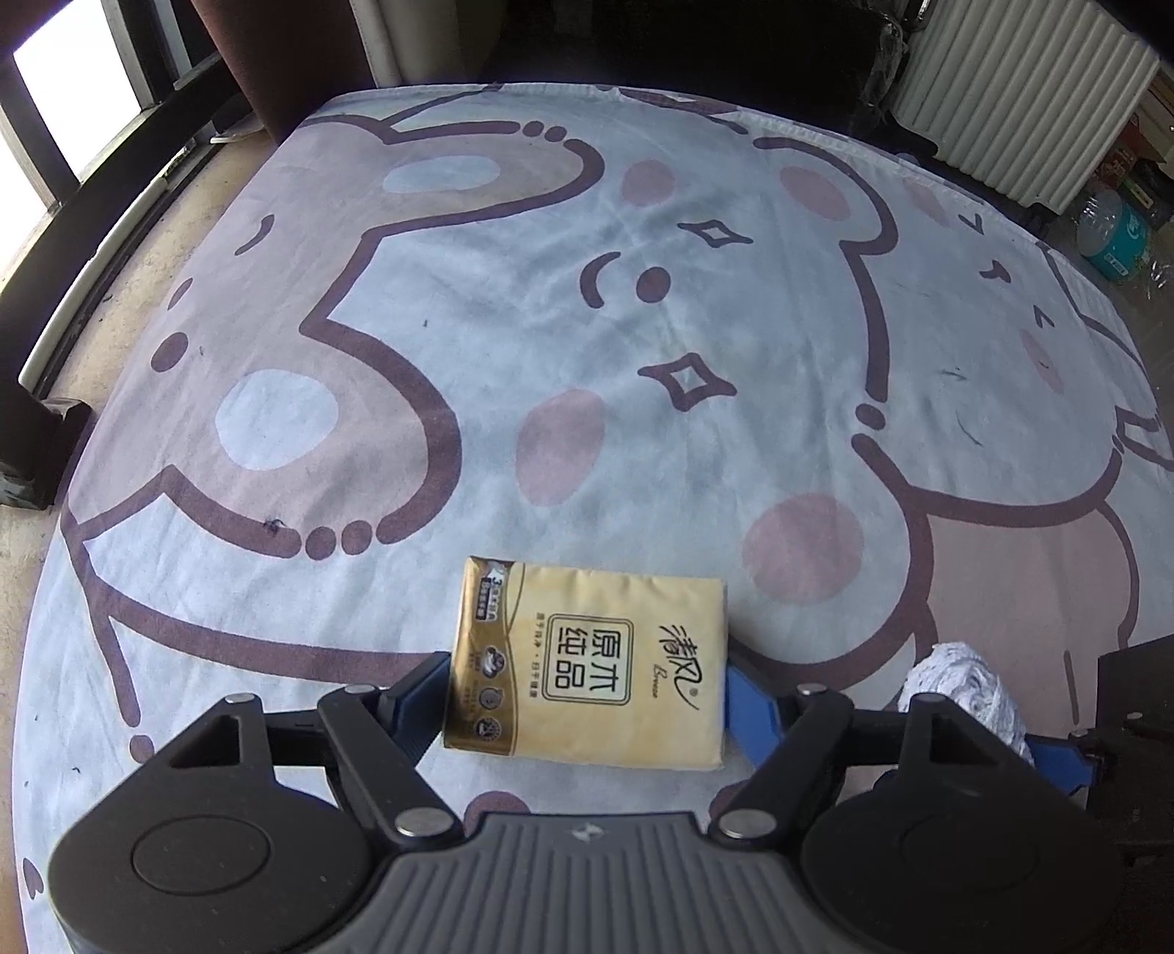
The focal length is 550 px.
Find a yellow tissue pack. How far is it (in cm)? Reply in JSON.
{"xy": [596, 667], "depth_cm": 13.3}
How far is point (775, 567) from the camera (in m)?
0.18
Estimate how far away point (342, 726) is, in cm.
8.3
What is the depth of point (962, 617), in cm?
17.8
